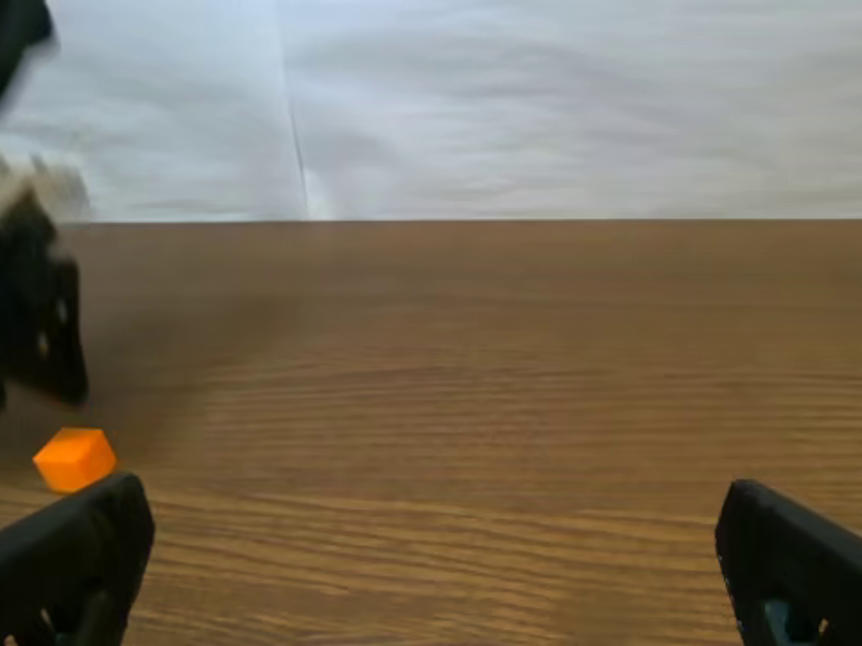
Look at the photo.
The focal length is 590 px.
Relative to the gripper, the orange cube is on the left.
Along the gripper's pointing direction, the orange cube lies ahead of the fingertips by 173 millimeters.
